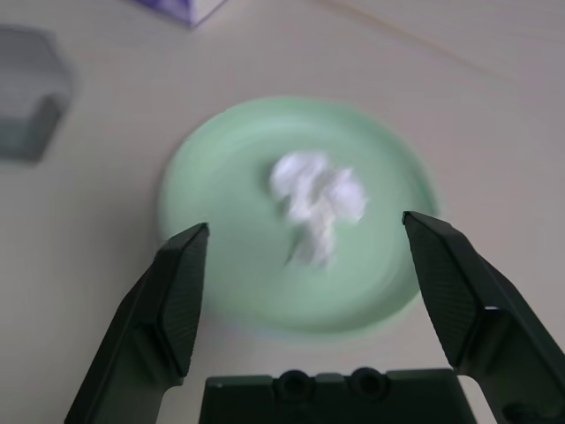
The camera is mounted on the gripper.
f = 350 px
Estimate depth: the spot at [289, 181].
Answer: 249 mm.
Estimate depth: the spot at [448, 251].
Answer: 93 mm.
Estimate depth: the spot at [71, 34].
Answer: 326 mm.
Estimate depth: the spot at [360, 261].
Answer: 251 mm.
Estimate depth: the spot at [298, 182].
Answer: 247 mm.
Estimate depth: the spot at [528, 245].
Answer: 292 mm.
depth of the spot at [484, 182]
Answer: 316 mm.
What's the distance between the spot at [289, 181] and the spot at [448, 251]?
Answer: 164 mm.
